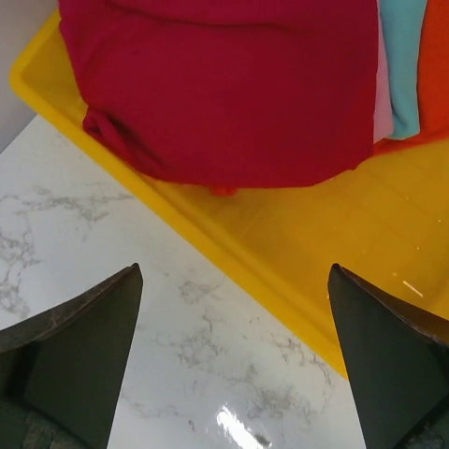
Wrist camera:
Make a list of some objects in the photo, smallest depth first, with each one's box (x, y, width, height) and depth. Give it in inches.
1. light blue cloth: [380, 0, 47, 139], 8.6 in
2. dark red cloth: [60, 0, 318, 188], 9.3 in
3. pink cloth: [373, 16, 21, 127], 9.8 in

